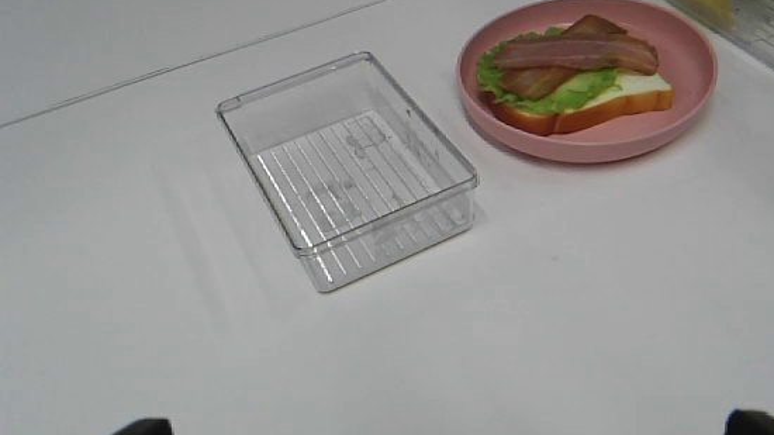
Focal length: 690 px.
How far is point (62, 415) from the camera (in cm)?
42.4
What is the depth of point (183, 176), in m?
0.564
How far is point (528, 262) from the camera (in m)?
0.476
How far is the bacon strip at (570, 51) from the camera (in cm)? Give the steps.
Physical span ≈ 12.6 cm
Endpoints: (503, 49), (656, 55)
Span in the image = √((656 − 503)² + (55 − 49)²) = 153 px
Distance from the camera = focal length × physical span / span in the image = 690 × 12.6 / 153 = 56.8 cm
